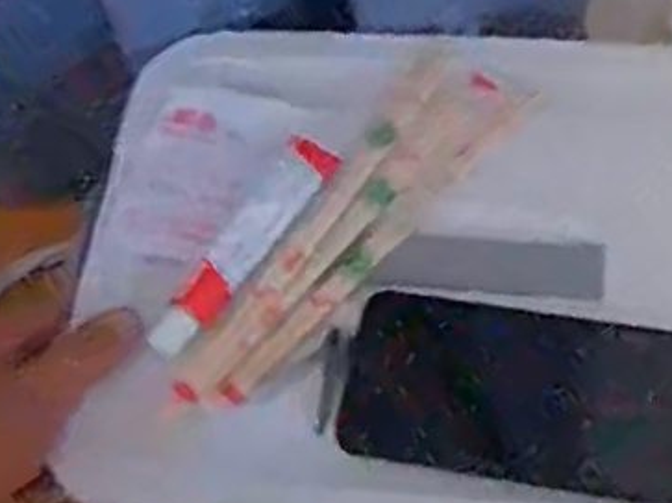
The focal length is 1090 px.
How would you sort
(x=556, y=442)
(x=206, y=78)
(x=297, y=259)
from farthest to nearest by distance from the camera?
(x=206, y=78)
(x=297, y=259)
(x=556, y=442)

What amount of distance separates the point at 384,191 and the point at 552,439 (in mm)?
130

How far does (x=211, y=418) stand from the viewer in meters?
0.44

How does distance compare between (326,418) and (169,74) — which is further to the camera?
(169,74)

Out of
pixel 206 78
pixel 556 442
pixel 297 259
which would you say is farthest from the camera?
pixel 206 78

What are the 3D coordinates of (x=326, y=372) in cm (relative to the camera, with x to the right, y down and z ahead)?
(-0.4, 4.9, 44.1)

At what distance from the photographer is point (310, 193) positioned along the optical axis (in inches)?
18.77

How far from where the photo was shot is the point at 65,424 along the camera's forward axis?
441 mm

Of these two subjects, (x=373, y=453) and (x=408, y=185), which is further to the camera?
(x=408, y=185)

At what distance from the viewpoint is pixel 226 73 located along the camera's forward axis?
515mm

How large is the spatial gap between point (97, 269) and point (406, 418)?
150mm

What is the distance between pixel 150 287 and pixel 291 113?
10.4cm

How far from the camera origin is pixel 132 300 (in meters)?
0.46

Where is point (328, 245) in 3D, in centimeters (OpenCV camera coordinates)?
(-0.3, -0.3, 46.3)

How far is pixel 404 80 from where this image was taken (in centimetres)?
49.6

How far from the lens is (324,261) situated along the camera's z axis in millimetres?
461

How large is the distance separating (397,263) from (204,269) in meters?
0.08

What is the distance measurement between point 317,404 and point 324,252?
6.6 cm

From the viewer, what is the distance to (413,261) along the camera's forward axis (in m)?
0.46

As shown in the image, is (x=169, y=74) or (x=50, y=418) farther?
(x=169, y=74)

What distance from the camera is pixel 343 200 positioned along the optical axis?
1.550 feet

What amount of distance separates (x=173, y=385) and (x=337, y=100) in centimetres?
15.0

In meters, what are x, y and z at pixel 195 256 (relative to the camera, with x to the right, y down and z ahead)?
(-0.059, 0.002, 0.465)
